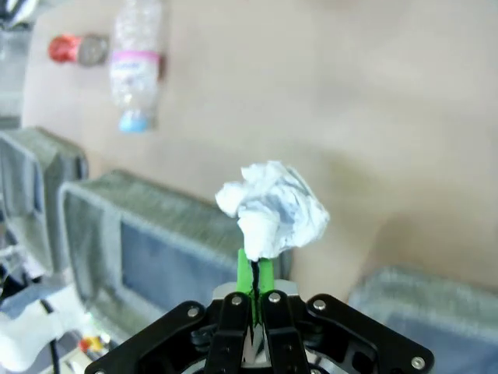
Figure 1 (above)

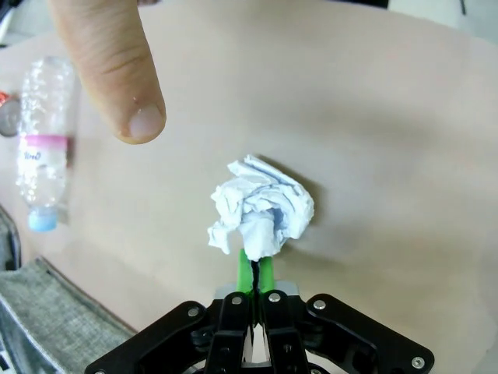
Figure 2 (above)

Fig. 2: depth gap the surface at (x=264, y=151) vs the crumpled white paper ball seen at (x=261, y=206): 2.3cm
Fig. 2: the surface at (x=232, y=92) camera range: 17.0cm
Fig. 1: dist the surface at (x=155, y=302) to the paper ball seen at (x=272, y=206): 32.5cm
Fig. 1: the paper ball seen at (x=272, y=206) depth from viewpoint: 14.3cm
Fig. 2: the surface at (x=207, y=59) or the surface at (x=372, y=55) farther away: the surface at (x=207, y=59)
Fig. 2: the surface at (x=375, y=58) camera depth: 13.4cm
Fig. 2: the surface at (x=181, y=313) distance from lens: 9.8cm
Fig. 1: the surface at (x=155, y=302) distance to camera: 38.7cm
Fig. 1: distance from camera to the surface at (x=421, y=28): 17.8cm
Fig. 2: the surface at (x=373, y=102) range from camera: 13.8cm
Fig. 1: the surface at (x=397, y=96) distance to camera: 20.3cm
